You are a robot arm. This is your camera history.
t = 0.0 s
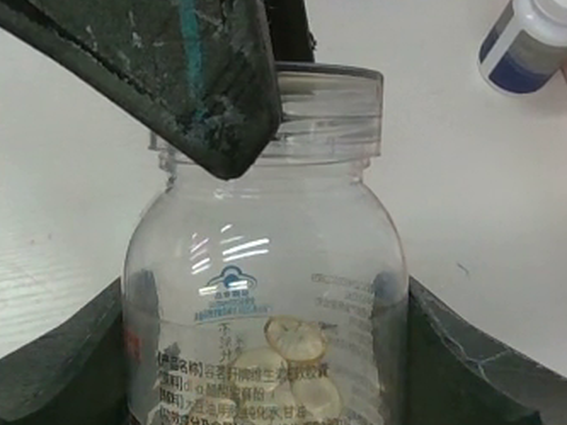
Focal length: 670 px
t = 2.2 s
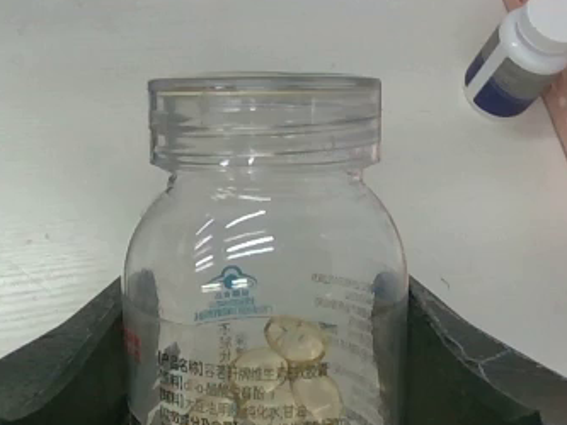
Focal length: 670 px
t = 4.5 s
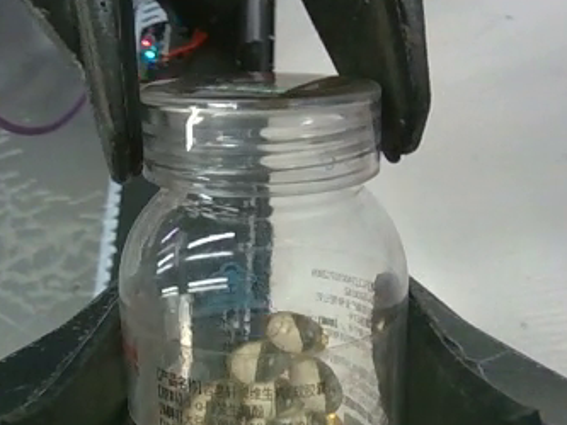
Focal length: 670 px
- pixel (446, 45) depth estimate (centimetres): 45.9
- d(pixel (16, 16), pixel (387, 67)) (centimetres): 69.0
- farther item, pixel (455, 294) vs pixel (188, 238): pixel (455, 294)
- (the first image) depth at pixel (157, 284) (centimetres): 10.4
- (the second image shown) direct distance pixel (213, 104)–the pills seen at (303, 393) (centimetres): 4.5
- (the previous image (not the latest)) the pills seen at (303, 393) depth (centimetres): 10.0
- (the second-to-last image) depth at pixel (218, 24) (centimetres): 46.2
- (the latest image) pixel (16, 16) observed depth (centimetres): 70.2
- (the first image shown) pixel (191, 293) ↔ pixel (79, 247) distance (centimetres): 29.8
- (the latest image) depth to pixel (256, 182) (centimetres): 9.5
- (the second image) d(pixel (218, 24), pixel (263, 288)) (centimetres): 39.1
